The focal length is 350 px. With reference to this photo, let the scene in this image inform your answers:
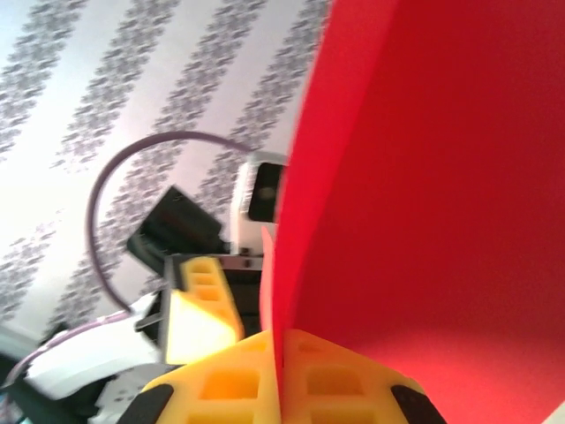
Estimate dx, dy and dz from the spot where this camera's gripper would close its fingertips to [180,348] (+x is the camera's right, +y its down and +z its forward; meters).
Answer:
(-0.047, 0.025, 0.063)

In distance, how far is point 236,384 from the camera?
7.1 cm

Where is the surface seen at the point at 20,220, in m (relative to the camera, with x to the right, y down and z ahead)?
(-0.510, 0.009, 0.668)

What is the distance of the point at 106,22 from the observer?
0.636m

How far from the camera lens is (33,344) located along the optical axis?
70.7 cm

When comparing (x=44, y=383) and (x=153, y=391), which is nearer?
(x=153, y=391)

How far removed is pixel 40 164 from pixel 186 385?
2.466 feet

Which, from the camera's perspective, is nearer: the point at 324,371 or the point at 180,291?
the point at 324,371

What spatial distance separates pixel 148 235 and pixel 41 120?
21.66 inches

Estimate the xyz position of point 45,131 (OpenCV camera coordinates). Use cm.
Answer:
(-44.7, -15.9, 64.7)

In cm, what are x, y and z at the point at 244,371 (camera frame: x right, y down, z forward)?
(-0.8, 3.1, 7.0)

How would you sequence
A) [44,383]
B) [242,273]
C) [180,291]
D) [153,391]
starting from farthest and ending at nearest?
[44,383] → [242,273] → [180,291] → [153,391]

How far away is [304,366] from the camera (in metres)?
0.070

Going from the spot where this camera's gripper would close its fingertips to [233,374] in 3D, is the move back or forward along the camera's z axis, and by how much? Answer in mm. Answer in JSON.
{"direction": "back", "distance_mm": 23}

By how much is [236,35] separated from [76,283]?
594 mm

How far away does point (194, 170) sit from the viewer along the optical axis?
2.321 ft

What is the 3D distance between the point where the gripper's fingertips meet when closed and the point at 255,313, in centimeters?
13.3

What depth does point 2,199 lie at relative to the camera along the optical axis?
2.154ft

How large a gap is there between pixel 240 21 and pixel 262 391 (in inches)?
29.07

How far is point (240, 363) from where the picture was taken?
0.234 feet

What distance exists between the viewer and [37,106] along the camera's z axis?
0.638 metres

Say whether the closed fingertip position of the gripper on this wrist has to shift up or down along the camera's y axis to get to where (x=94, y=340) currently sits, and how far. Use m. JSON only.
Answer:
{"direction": "down", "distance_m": 0.101}

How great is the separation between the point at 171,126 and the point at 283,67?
0.254 metres

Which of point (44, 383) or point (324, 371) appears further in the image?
point (44, 383)

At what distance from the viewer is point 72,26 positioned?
629 mm

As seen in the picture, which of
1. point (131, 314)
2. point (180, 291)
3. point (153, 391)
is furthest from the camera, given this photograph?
point (131, 314)

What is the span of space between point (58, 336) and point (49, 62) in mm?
506
